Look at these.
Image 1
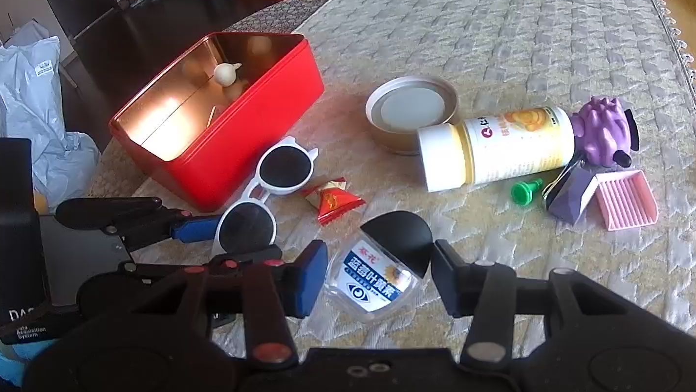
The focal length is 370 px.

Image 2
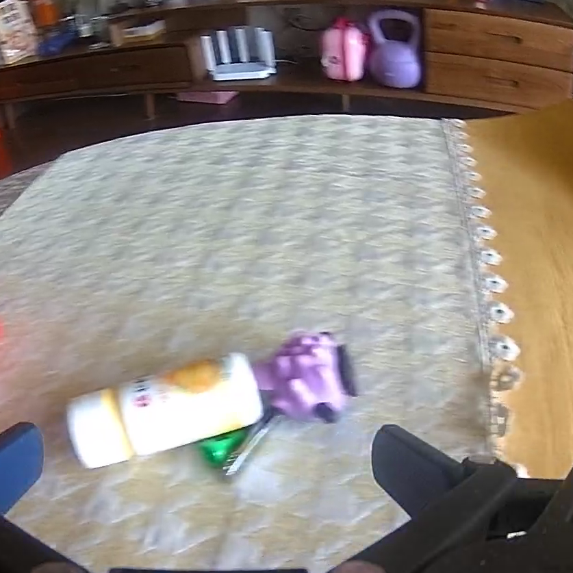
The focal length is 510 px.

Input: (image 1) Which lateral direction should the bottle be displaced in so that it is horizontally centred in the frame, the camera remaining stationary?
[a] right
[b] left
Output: [b]
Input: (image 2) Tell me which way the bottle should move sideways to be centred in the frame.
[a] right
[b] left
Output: [a]
